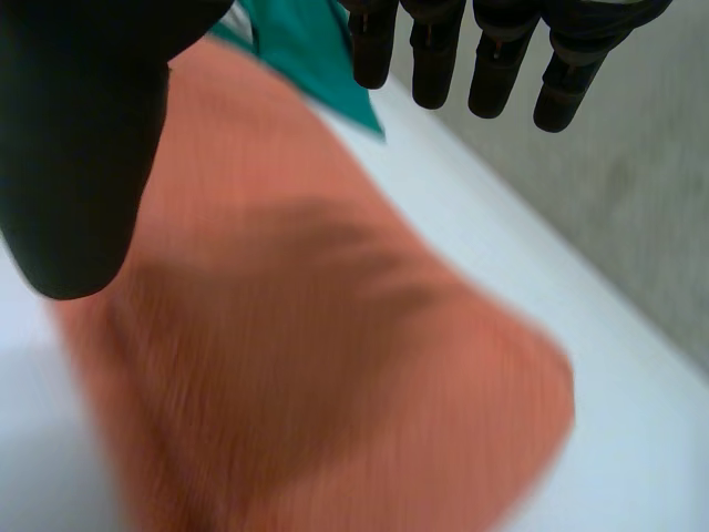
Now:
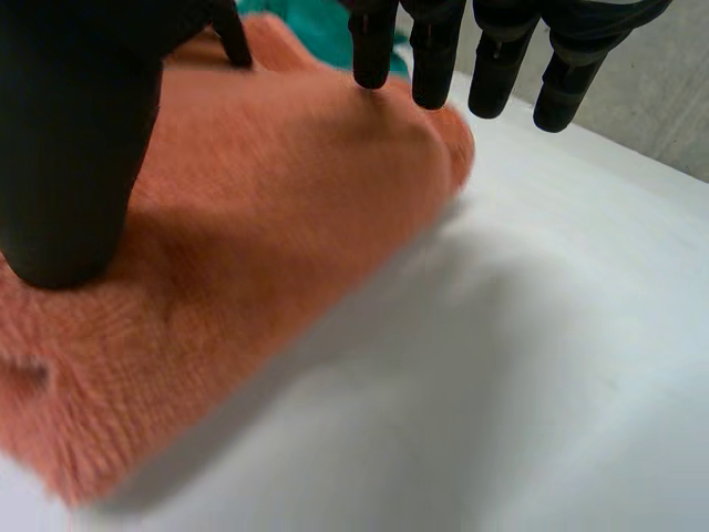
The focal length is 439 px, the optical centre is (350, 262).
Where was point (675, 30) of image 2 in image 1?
[584, 126]
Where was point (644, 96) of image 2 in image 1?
[551, 171]
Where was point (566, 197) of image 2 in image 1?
[472, 247]
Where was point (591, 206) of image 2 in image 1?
[489, 259]
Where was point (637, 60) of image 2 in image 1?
[553, 139]
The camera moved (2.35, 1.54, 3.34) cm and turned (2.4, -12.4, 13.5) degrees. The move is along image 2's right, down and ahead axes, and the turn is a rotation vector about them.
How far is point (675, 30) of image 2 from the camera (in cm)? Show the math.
Same point in image 1: (584, 126)
Lens distortion: small
Corrected for the turn = (584, 126) rotated by (-2.4, 12.4, -13.5) degrees = (674, 58)
Parallax in y = 58 − 30 = 28 px
Pixels from centre = 58 − 262 = -204 px
Depth = (focal length × move down − pixels from centre × move ahead) ÷ parallax = (439 × 1.54 − (-204) × 3.34) ÷ 28 = (676.06 − (-681.36)) ÷ 28 = 1357.42 ÷ 28 = 48.5 cm
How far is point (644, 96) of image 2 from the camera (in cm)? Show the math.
Same point in image 1: (551, 171)
Lens distortion: small
Corrected for the turn = (551, 171) rotated by (-2.4, 12.4, -13.5) degrees = (647, 118)
Parallax in y = 118 − 96 = 22 px
Pixels from centre = 118 − 262 = -144 px
Depth = (focal length × move down − pixels from centre × move ahead) ÷ parallax = (439 × 1.54 − (-144) × 3.34) ÷ 22 = (676.06 − (-480.96)) ÷ 22 = 1157.02 ÷ 22 = 52.6 cm
